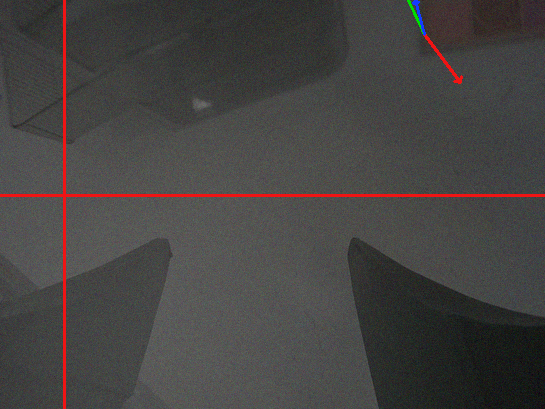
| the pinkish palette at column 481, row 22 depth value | 25.1 centimetres |
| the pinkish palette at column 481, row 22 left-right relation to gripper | right |
